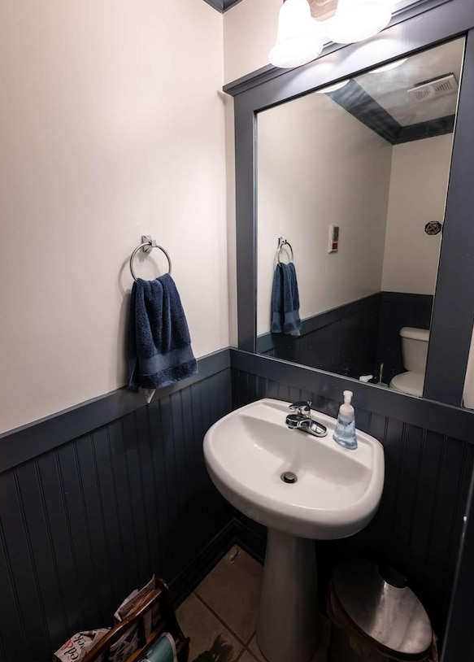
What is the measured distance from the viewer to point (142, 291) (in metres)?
1.01

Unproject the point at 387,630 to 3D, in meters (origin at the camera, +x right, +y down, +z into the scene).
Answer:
(0.42, 0.84, 0.92)

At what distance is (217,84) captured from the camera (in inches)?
48.2

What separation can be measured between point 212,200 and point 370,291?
0.69 metres

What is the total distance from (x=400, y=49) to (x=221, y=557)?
2.01 meters

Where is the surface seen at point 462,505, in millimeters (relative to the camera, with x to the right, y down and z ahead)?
(647, 503, 951)

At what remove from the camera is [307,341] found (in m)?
1.35

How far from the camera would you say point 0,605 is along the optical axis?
83 cm

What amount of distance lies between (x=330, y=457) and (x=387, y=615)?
0.45 metres

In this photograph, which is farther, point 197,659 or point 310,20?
point 197,659

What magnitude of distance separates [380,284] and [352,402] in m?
0.43

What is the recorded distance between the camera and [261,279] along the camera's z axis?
137 centimetres

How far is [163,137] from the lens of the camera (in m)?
1.06

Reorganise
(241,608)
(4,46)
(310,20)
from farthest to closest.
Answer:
(241,608) > (310,20) > (4,46)

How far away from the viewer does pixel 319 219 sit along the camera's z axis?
53.3 inches

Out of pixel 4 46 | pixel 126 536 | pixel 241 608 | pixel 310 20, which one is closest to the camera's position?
pixel 4 46

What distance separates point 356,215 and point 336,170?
196mm

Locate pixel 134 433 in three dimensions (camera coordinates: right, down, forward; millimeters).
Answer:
(-354, 355, 1108)

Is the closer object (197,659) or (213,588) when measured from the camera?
(197,659)

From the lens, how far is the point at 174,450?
1.28 m

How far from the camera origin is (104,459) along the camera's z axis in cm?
103

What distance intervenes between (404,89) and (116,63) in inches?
32.8

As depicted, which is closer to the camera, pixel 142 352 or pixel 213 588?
pixel 142 352
